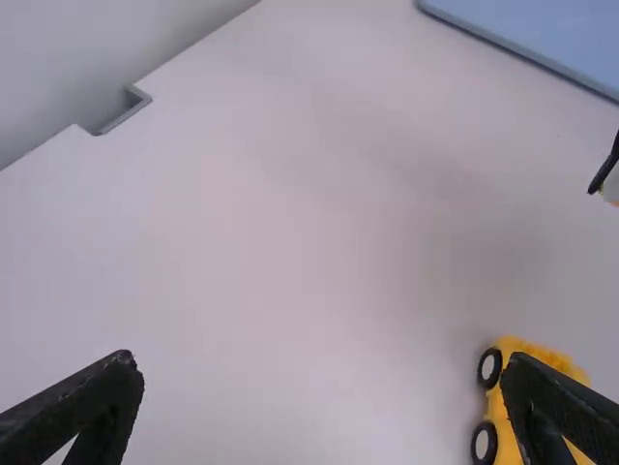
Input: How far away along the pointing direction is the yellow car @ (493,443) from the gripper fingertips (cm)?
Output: 7.5 centimeters
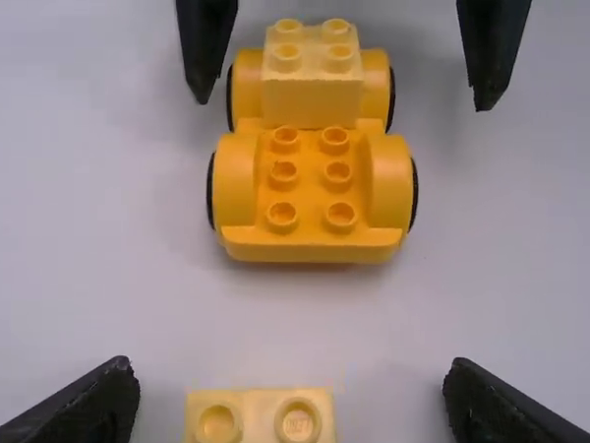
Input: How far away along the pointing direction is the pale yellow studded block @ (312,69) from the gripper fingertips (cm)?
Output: 6.0 centimeters
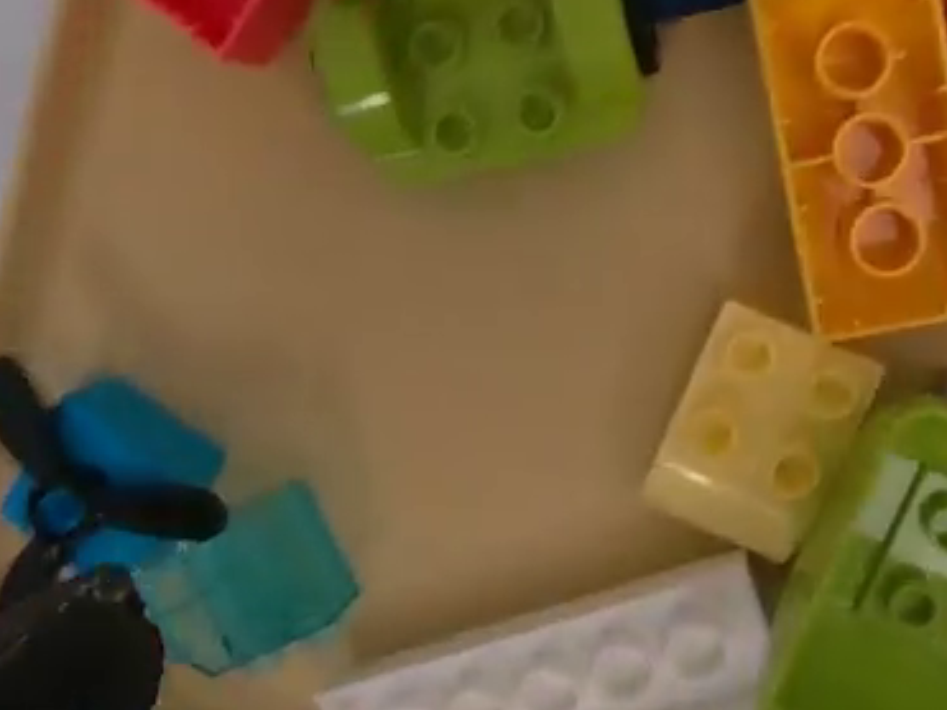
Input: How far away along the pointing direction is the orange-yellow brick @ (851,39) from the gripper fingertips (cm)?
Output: 11.0 centimeters
